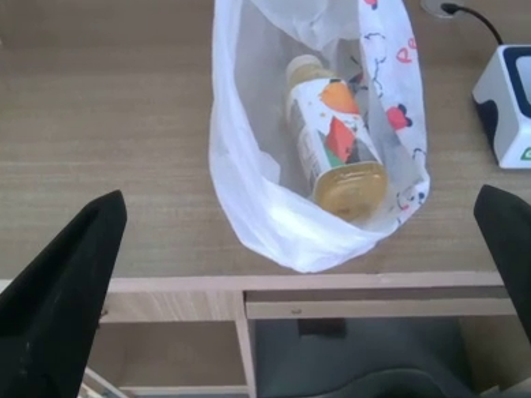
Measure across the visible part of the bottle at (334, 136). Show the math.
Real span ≈ 6.3 cm
Endpoints: (297, 149), (364, 127)
Apparent span = √((364 − 297)² + (149 − 127)²) = 71 px
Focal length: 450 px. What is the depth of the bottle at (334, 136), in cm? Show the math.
Depth = focal length × real span / apparent span = 450 × 6.3 / 71 = 39.9 cm
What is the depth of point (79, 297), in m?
0.098
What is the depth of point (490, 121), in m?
0.459
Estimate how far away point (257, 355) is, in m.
1.071
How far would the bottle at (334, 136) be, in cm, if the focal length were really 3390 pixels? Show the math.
Depth = focal length × real span / apparent span = 3390 × 6.3 / 71 = 300.8 cm
